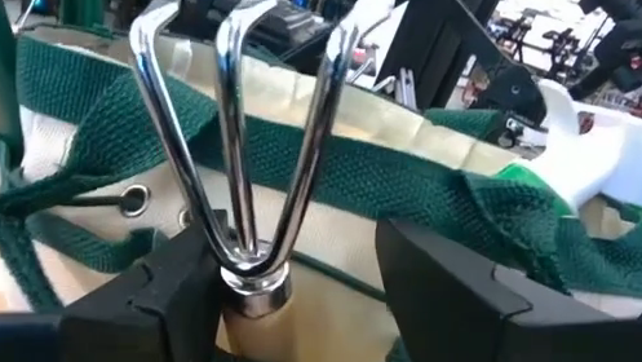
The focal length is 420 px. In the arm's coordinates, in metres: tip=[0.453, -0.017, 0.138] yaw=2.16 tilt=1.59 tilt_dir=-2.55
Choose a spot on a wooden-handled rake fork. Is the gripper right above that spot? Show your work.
Wooden-handled rake fork: pixel (235, 140)
Where the gripper would land: (304, 227)
Error right in the picture: about -0.022 m
Error up in the picture: about -0.021 m (measured parallel to the ground, though from here the point appears above the landing spot)
Picture right, in the arm's axes = (cos(yaw), sin(yaw)) = (cos(2.16), sin(2.16)) = (-0.556, 0.831)
Picture up, in the arm's axes = (-sin(yaw), cos(yaw)) = (-0.831, -0.556)
Move = error right * picture right + error up * picture up = -0.022 * (-0.556, 0.831) + (-0.021) * (-0.831, -0.556) = (0.030, -0.007) m
Target = tip + move = (0.453, -0.017) + (0.030, -0.007) = (0.483, -0.024) m
Distance to move = sqrt(0.030^2 + (-0.007)^2) = 0.031 m
Lined up (within 0.02 m)? 0.031 >= 0.02, so no
